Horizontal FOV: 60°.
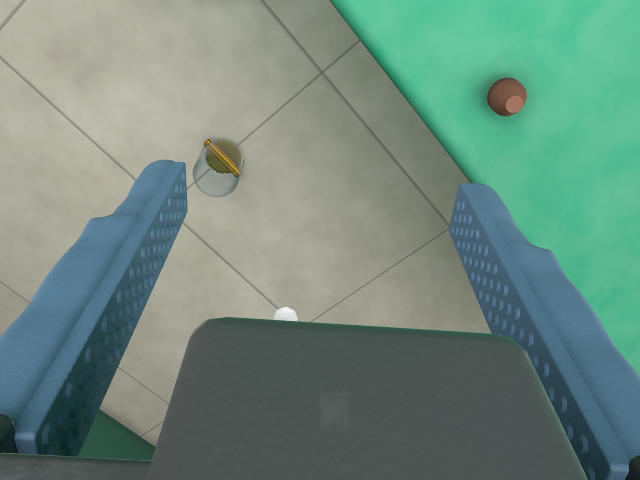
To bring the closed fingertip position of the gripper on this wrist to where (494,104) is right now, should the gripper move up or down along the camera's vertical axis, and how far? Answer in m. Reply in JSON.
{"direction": "up", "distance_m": 0.098}

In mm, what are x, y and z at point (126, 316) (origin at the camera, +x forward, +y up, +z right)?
(114, -16, -40)

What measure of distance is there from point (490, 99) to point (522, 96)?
0.083 feet

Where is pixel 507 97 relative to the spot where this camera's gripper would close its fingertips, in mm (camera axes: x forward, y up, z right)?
(273, 101, 149)

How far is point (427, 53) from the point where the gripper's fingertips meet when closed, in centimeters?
33.1

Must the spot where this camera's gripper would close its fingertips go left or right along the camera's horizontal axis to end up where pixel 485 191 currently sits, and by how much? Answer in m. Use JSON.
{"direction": "right", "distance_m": 0.047}

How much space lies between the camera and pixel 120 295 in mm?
108

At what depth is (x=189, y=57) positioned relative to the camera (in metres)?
1.174

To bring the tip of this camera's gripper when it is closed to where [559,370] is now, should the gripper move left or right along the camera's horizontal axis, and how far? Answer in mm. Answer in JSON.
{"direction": "right", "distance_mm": 41}

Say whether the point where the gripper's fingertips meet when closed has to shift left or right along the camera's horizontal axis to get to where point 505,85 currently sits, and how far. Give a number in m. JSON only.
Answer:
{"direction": "right", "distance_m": 0.150}

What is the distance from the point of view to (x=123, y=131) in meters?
1.255

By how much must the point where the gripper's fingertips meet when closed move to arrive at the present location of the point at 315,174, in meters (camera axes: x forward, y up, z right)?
(1.141, 0.142, -0.011)

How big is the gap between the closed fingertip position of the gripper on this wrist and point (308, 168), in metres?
1.144

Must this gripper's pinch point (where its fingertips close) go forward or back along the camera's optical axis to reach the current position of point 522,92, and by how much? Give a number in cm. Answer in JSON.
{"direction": "forward", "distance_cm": 27.7}

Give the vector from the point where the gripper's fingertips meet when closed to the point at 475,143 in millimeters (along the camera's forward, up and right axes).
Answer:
(326, 73, 139)

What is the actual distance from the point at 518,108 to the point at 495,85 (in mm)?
28

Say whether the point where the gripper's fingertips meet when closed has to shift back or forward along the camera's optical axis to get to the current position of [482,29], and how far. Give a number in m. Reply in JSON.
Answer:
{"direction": "forward", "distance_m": 0.277}

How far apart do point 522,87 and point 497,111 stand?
2.6cm

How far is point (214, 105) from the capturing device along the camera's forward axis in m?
1.226

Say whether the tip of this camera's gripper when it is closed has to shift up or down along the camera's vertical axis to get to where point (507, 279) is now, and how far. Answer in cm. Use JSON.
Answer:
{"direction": "down", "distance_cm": 2.2}
